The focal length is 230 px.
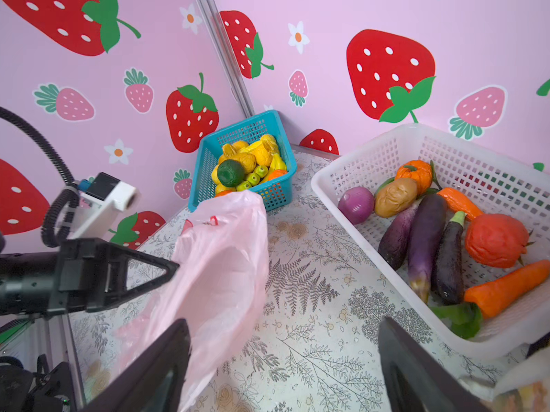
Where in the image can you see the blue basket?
[207,171]

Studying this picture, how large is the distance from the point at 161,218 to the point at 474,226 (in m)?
0.781

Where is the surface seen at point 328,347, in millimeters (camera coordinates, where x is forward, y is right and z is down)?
(356, 83, 202)

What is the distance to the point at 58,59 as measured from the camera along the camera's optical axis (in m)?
0.496

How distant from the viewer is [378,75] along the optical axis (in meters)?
0.463

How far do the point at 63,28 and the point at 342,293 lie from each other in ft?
2.433

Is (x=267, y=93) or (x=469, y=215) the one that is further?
(x=267, y=93)

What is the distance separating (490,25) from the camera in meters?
0.313

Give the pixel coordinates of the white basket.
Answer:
(475, 167)

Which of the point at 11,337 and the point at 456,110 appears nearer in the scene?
the point at 456,110

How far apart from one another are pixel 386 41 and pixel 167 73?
21.71 inches

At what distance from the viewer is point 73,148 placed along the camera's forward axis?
556 mm

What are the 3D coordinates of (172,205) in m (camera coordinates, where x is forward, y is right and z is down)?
(0.766, -0.333, -0.003)

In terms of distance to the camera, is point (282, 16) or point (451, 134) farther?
point (282, 16)

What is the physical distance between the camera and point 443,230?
0.376 m

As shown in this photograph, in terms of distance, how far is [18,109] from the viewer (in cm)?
48.1

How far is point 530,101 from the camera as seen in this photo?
0.330 meters

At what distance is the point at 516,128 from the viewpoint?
36.0cm

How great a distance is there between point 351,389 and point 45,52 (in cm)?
79.3

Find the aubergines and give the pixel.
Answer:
(425, 235)
